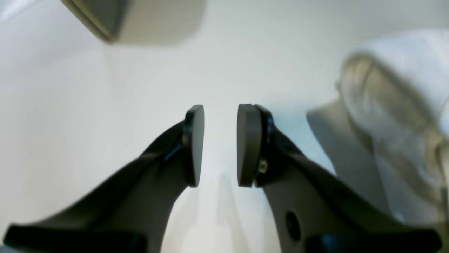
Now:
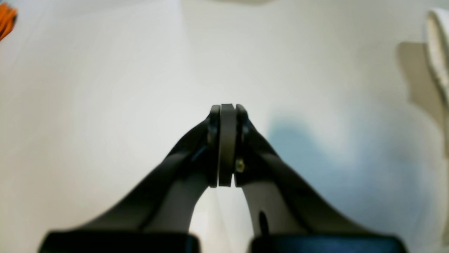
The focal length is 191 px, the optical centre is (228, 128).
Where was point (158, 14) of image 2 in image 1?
[76, 76]
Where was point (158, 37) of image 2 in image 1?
[78, 101]
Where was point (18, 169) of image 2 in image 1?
out of view
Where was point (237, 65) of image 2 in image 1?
[153, 121]
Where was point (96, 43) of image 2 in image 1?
[16, 115]
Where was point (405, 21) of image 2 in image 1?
[294, 57]
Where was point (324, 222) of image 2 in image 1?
on the gripper
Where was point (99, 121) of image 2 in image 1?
[20, 203]
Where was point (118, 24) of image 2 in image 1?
[37, 92]
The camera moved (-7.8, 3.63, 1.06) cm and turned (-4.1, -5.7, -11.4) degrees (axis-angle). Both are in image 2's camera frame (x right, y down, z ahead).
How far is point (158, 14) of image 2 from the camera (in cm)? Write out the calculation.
In image 1: (76, 76)
Lens distortion: small
With the camera's turn undone = (76, 76) rotated by (4.1, 5.7, 11.4) degrees = (115, 39)
Disparity in x = 115 - 158 = -43 px
Pixels from centre = 115 - 228 = -113 px
Depth = (focal length * move right - pixels from centre * move ahead) / disparity = (191 * (-7.8) - (-113) * 1.06) / (-43) = (-1489.8 - (-119.78)) / (-43) = -1370.02 / (-43) = 31.9 cm
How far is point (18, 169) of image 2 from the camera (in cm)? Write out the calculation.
In image 1: out of view, so can't triangulate
Depth by eye: about 26.2 cm
